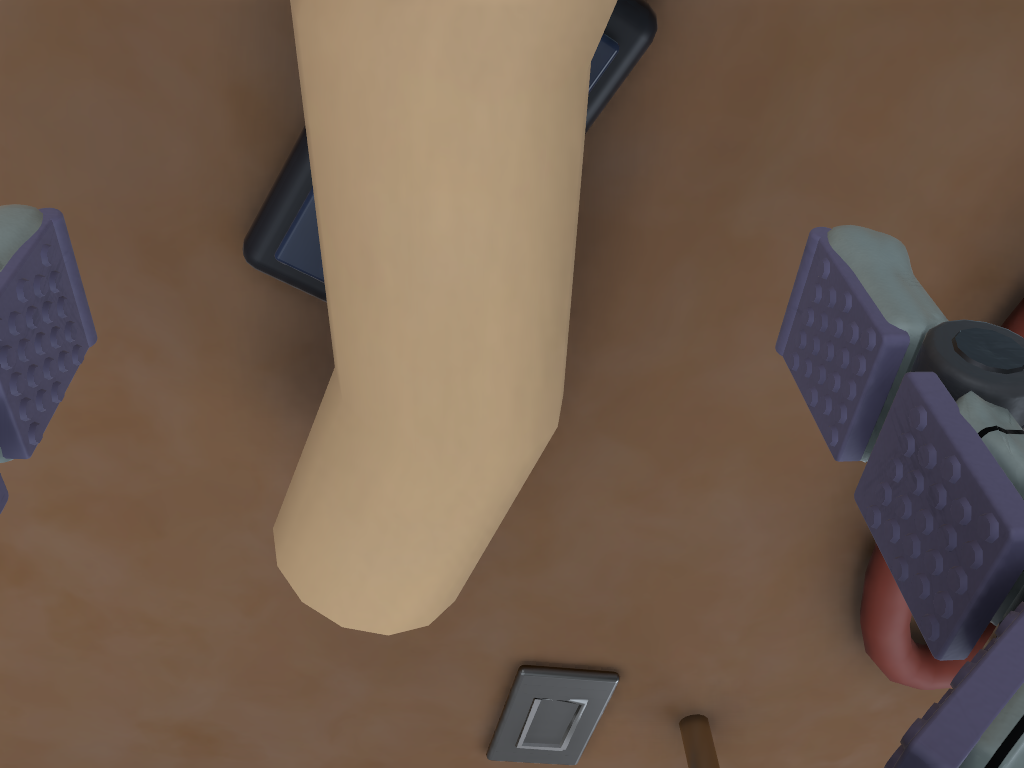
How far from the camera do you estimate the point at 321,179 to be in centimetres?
20.8

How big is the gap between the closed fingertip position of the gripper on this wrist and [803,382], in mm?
56

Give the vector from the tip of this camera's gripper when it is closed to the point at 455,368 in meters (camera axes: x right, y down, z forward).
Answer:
(-0.004, 0.012, 0.086)

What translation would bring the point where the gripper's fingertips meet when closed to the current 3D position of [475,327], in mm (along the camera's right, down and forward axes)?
(1, 2, 78)

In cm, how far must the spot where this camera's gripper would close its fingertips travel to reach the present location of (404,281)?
7.2

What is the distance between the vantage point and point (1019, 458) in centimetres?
9.9

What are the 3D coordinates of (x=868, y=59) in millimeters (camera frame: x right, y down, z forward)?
(104, -95, 268)

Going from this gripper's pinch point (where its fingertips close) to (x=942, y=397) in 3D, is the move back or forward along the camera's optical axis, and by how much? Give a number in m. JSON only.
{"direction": "back", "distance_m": 0.033}

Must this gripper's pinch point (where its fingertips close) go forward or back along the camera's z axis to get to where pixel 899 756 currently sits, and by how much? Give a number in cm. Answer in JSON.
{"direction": "back", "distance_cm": 6.2}

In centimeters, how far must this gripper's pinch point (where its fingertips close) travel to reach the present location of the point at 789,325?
5.4

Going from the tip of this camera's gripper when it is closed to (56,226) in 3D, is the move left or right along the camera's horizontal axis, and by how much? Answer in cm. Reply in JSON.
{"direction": "left", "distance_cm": 5.2}

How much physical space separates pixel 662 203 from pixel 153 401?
0.634 ft

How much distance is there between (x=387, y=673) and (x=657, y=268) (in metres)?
0.253

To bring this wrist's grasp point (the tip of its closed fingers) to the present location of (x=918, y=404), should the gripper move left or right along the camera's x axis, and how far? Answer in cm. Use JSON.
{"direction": "right", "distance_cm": 5.7}

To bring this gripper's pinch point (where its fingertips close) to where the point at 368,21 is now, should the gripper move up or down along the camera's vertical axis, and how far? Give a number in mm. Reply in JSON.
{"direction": "up", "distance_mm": 53}

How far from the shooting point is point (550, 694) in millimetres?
459

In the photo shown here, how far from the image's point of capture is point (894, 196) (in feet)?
0.977

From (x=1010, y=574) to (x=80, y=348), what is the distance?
122 mm

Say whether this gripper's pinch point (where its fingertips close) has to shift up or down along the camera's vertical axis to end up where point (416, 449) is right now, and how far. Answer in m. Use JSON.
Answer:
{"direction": "down", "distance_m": 0.033}

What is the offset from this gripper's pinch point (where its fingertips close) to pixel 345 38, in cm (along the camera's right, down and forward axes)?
(-2.3, -5.1, 4.0)
